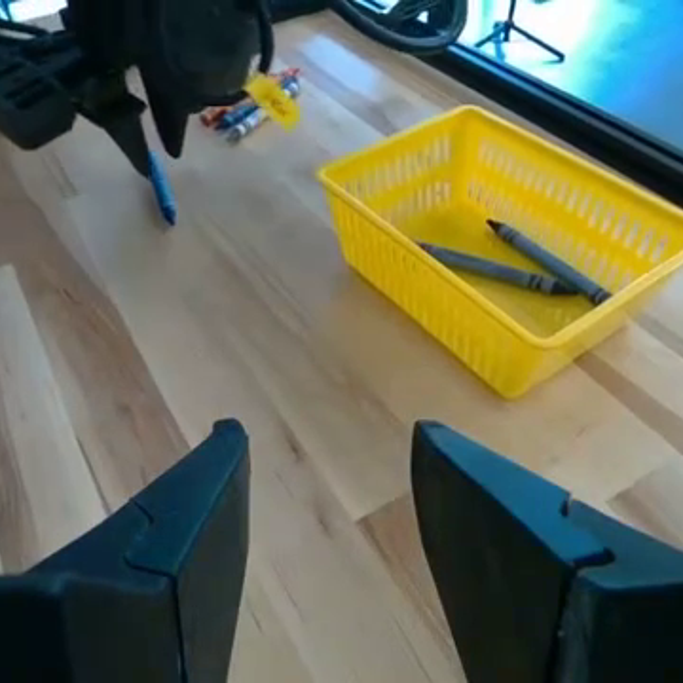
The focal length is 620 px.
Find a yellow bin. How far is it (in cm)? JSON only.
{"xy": [461, 171], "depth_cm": 36.3}
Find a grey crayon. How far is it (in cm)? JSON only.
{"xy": [570, 276], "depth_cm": 31.9}
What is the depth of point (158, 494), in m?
0.076
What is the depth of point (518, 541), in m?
0.068
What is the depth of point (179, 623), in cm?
5.9
